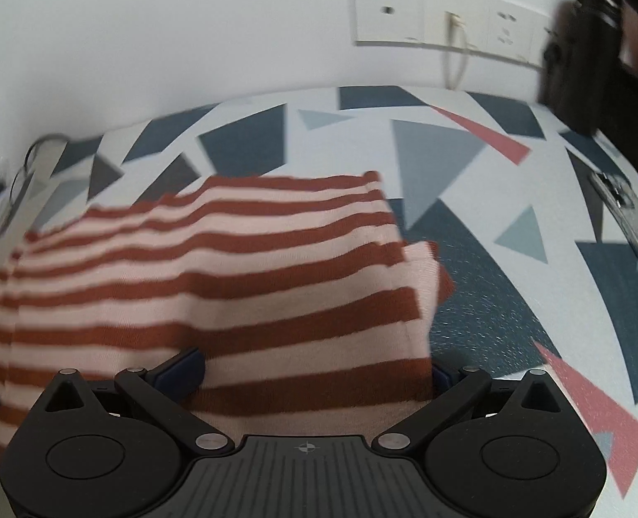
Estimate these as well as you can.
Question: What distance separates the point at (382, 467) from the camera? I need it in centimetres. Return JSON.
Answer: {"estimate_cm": 4.7}

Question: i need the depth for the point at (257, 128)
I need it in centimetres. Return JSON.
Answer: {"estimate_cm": 31.2}

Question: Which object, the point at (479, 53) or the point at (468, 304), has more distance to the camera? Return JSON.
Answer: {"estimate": "point at (479, 53)"}

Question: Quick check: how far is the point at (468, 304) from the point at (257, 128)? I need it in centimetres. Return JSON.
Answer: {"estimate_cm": 26.9}

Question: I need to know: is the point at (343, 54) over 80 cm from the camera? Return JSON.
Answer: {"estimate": false}

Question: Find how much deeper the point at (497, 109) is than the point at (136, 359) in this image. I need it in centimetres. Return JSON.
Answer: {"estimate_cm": 17.5}

